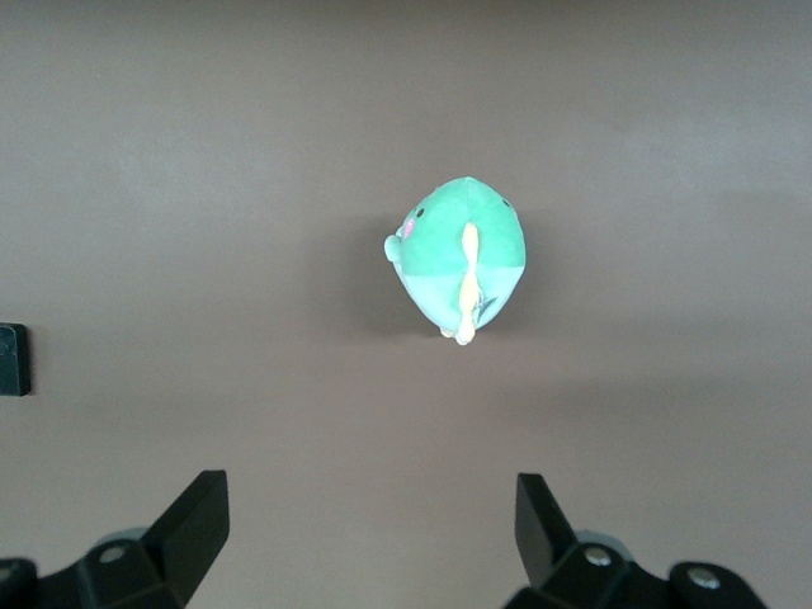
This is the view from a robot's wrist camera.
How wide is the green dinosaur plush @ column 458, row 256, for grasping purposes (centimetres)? Around 11 cm across.
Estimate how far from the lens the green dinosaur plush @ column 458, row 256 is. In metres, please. I'd say 0.37 m.
